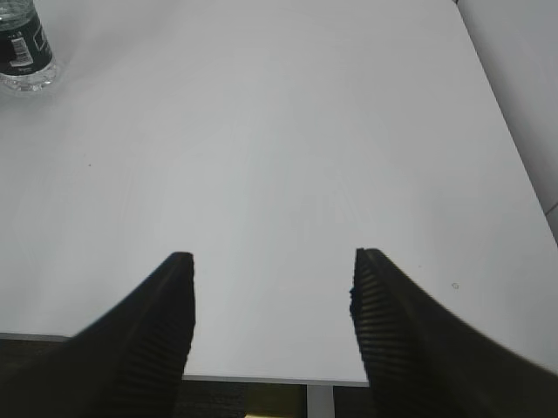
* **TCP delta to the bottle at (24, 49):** left by 23 cm / up by 3 cm / forward by 32 cm
